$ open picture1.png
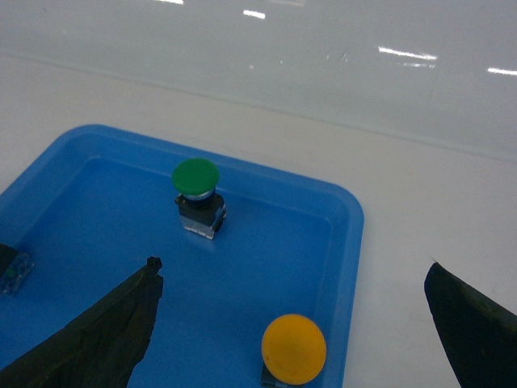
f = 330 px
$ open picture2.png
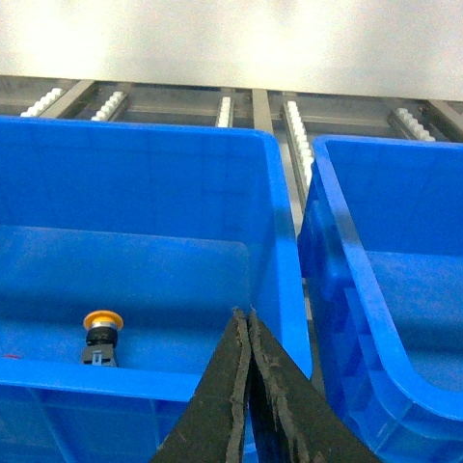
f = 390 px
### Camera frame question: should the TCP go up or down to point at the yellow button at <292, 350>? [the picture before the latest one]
Down.

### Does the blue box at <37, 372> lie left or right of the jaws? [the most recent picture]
Left.

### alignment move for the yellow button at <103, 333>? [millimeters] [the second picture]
Left by 116 mm, then down by 199 mm.

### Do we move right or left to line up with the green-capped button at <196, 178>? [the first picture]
Left.

